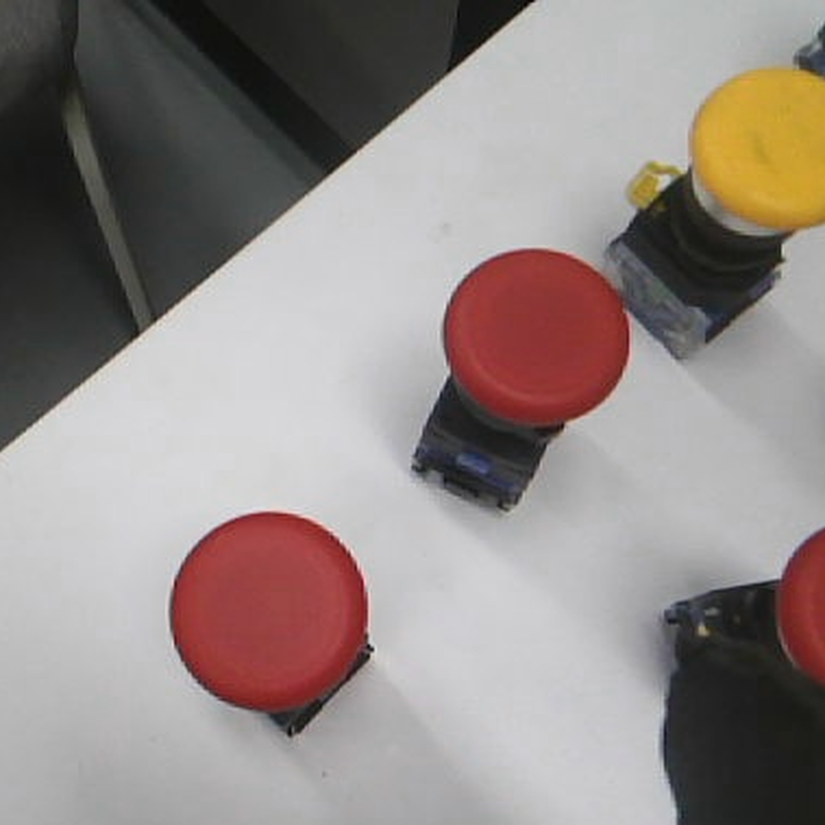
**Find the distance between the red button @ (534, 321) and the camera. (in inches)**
Its depth is about 8.6 inches.

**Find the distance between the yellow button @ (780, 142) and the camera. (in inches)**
Its depth is about 9.0 inches.

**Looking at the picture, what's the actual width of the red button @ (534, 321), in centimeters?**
Close to 3.7 centimeters.

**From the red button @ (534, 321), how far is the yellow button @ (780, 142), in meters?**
~0.068 meters

